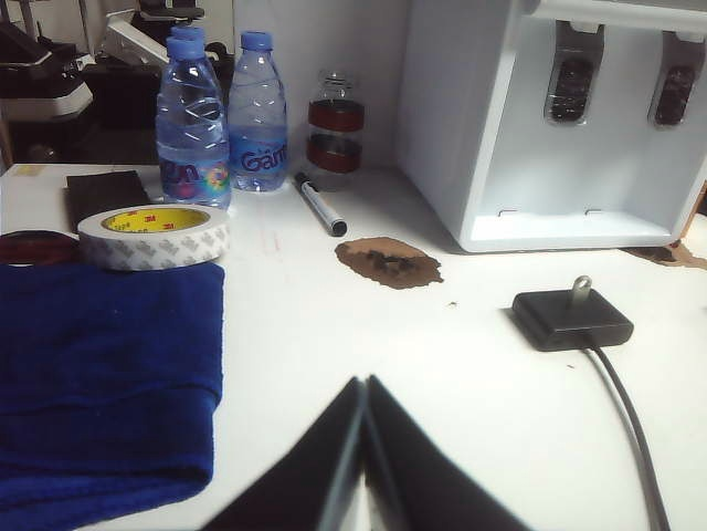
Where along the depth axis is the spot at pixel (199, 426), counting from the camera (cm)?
Roughly 27.6cm from the viewpoint.
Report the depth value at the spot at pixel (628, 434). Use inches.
Around 12.0in.
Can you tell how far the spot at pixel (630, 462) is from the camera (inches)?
11.3in or so.
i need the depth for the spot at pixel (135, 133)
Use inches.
Close to 119.6in.
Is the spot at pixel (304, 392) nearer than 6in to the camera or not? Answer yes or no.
no
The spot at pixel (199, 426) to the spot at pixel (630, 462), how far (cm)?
That's roughly 24.4cm.
